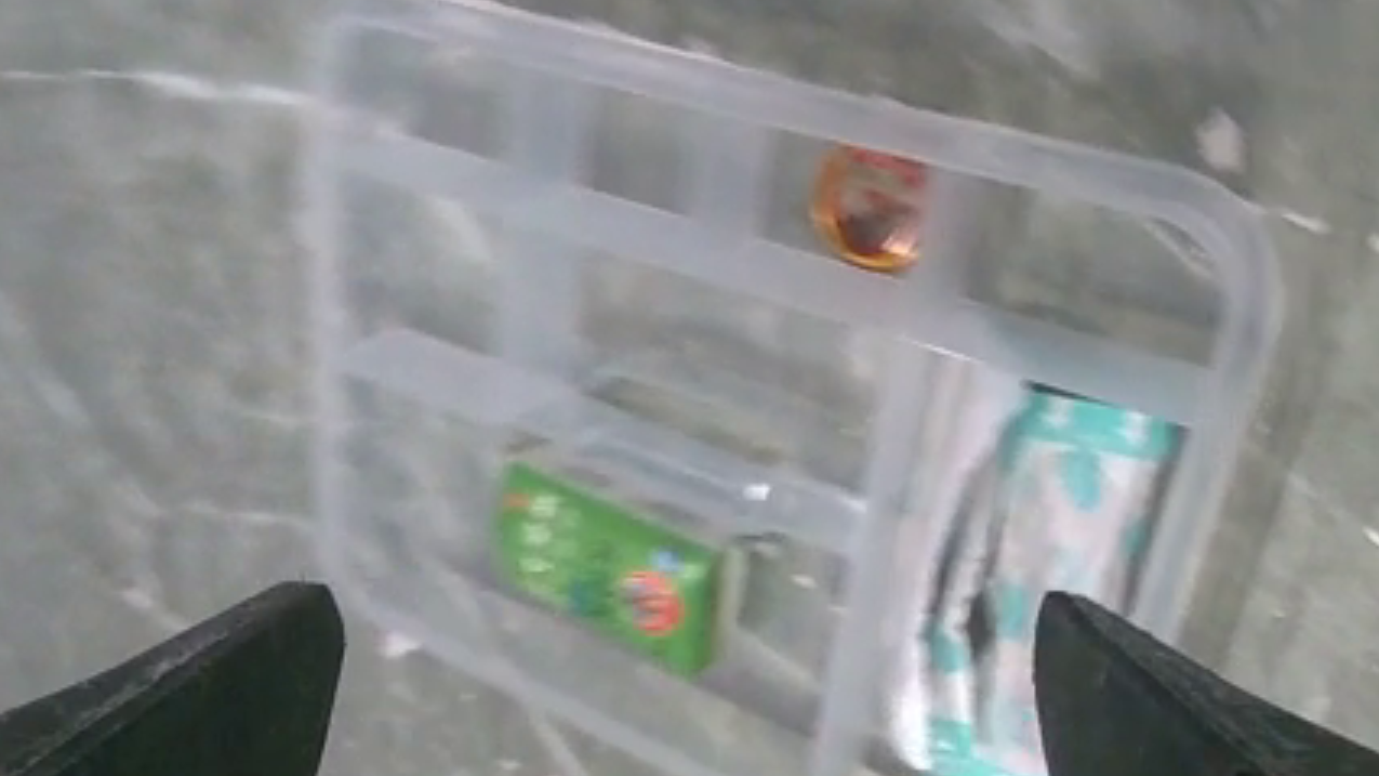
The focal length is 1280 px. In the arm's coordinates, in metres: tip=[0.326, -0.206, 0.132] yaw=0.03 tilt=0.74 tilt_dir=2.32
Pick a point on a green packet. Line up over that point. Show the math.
Green packet: pixel (618, 566)
Spot straight below the gripper: (1050, 402)
Gap right in the picture ≈ -0.087 m
Gap up in the picture ≈ -0.046 m
Picture right, in the arm's axes = (cos(yaw), sin(yaw)) = (cos(0.03), sin(0.03)) = (1.000, 0.030)
Picture up, in the arm's axes = (-sin(yaw), cos(yaw)) = (-0.030, 1.000)
Move = gap right × picture right + gap up × picture up = -0.087 × (1.000, 0.030) + (-0.046) × (-0.030, 1.000) = (-0.086, -0.049) m
New position = tip + move = (0.326, -0.206) + (-0.086, -0.049) = (0.240, -0.255) m
Distance to move = √((-0.086)² + (-0.049)²) = 0.099 m
Lined up before the move (within 0.02 m)? 0.099 ≥ 0.02, so no
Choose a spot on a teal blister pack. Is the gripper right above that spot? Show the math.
Teal blister pack: pixel (1036, 560)
Spot straight below the gripper: (1050, 402)
Gap right in the picture ≈ 0.001 m
Gap up in the picture ≈ -0.030 m
Picture right, in the arm's axes = (cos(yaw), sin(yaw)) = (cos(0.03), sin(0.03)) = (1.000, 0.030)
Picture up, in the arm's axes = (-sin(yaw), cos(yaw)) = (-0.030, 1.000)
Move = gap right × picture right + gap up × picture up = 0.001 × (1.000, 0.030) + (-0.030) × (-0.030, 1.000) = (0.002, -0.030) m
New position = tip + move = (0.326, -0.206) + (0.002, -0.030) = (0.328, -0.236) m
Distance to move = √(0.002² + (-0.030)²) = 0.030 m
Lined up (within 0.02 m)? 0.030 ≥ 0.02, so no
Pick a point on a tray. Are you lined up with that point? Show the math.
Tray: pixel (446, 105)
Spot straight below the gripper: (1050, 402)
Gap right in the picture ≈ -0.147 m
Gap up in the picture ≈ 0.049 m
Picture right, in the arm's axes = (cos(yaw), sin(yaw)) = (cos(0.03), sin(0.03)) = (1.000, 0.030)
Picture up, in the arm's axes = (-sin(yaw), cos(yaw)) = (-0.030, 1.000)
Move = gap right × picture right + gap up × picture up = -0.147 × (1.000, 0.030) + 0.049 × (-0.030, 1.000) = (-0.148, 0.045) m
New position = tip + move = (0.326, -0.206) + (-0.148, 0.045) = (0.178, -0.161) m
Distance to move = √((-0.148)² + 0.045²) = 0.155 m
Lined up (within 0.02 m)? 0.155 ≥ 0.02, so no
